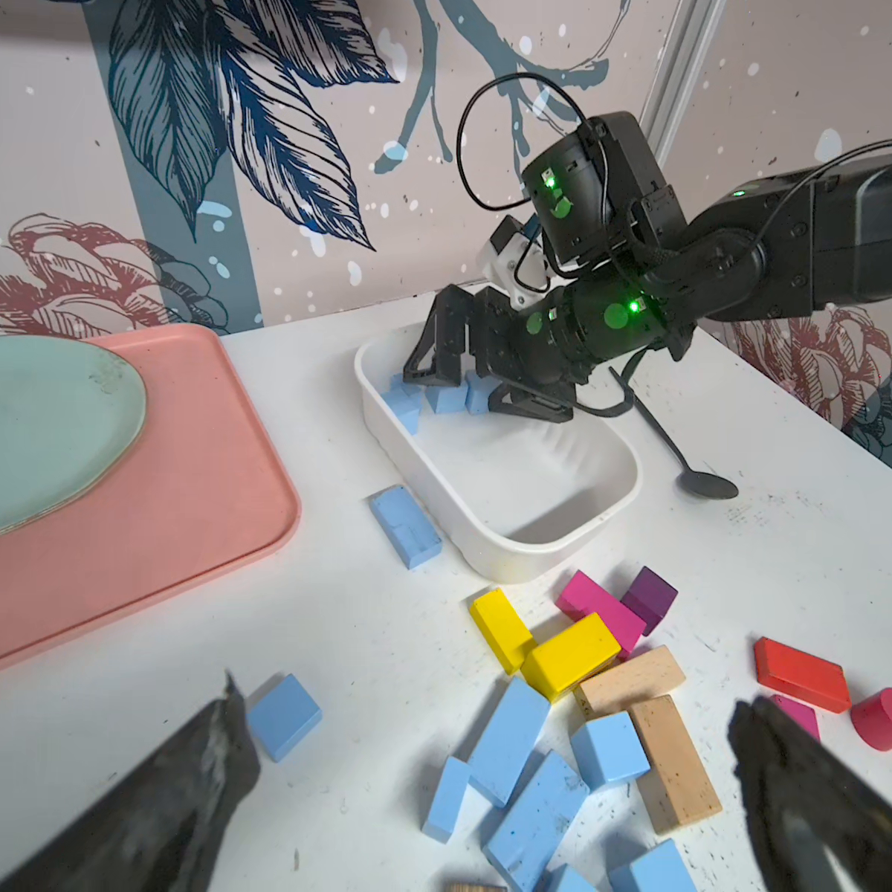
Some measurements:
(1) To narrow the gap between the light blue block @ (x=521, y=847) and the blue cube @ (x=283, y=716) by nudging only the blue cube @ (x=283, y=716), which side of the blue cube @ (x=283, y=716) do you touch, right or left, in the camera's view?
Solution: left
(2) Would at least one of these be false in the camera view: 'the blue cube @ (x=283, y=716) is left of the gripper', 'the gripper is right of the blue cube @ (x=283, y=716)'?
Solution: no
